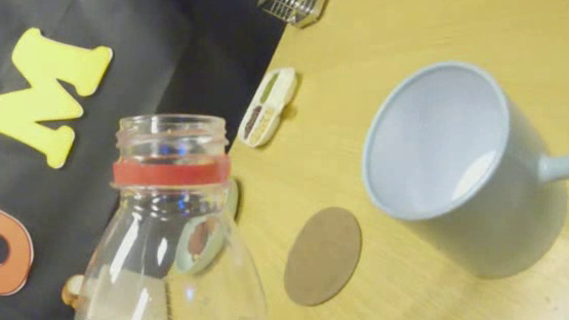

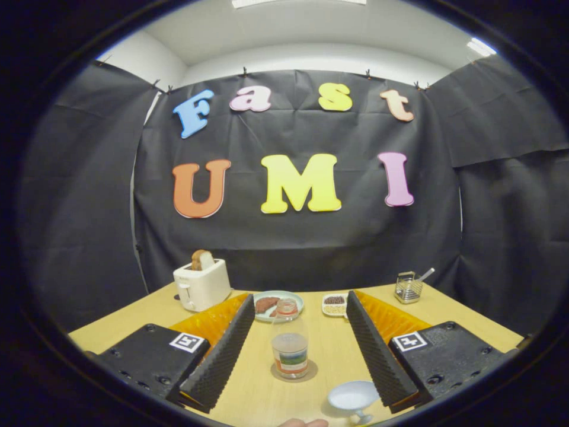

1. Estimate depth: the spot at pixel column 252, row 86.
90.8 cm
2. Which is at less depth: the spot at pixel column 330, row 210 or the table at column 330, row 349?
the table at column 330, row 349
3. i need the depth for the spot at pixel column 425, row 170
79.7 cm
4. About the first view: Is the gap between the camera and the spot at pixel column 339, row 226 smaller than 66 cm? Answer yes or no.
yes
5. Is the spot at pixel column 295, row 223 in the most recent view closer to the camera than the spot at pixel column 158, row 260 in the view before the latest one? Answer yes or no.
no
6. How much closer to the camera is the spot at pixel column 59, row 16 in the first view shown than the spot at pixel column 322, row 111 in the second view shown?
21.7 cm
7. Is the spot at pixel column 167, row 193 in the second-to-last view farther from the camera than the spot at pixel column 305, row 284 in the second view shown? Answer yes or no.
no
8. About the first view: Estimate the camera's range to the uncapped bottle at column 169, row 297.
7.4 cm
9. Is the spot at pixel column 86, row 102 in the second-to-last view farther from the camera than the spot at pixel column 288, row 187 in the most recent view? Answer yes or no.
no
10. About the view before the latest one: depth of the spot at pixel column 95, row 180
69.6 cm
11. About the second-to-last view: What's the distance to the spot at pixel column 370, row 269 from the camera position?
22.5 cm
